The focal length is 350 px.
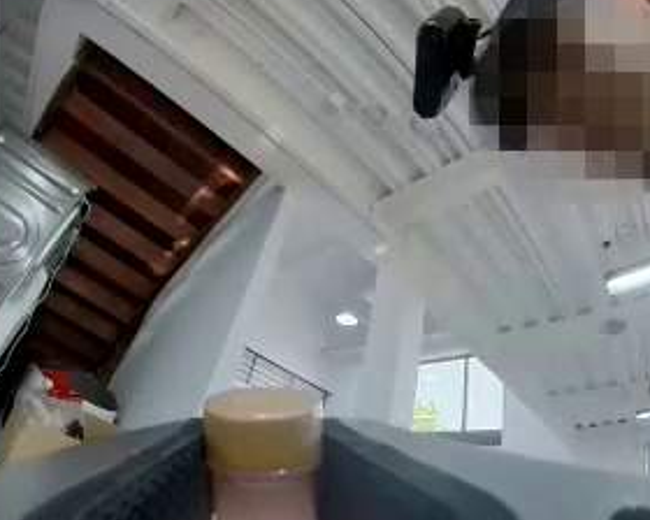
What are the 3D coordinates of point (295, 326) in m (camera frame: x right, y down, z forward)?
(-0.564, 1.334, 6.955)

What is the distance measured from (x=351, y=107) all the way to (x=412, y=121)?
0.32 metres

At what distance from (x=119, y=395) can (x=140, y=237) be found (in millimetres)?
1119

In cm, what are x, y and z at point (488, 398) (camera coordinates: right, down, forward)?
(330.0, 271.1, 658.6)

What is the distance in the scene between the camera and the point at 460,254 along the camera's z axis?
2.50 m

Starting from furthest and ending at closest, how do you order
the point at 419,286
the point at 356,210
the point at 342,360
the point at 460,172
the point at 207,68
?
the point at 342,360, the point at 419,286, the point at 356,210, the point at 460,172, the point at 207,68

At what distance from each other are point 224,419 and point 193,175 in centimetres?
216.0

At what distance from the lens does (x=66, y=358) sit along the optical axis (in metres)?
2.38

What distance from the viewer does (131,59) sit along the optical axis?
1402 mm

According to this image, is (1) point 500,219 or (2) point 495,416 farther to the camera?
(2) point 495,416

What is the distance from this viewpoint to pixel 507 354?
11.024 feet

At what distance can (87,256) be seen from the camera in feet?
6.78

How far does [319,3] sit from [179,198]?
134.5 cm

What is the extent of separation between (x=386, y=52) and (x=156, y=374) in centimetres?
203.6

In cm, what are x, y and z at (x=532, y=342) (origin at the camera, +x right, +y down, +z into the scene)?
(199.0, 77.4, 314.9)

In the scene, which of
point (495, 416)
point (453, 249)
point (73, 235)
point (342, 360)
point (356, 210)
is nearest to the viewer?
point (73, 235)

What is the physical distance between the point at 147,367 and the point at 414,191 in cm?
195.0

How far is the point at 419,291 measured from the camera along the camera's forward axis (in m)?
2.23

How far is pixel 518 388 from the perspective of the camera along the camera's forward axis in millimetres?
3628

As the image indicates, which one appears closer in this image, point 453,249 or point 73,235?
point 73,235

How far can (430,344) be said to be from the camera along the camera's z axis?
7035mm

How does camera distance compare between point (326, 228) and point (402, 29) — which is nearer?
point (402, 29)

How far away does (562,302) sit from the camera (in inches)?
105.78
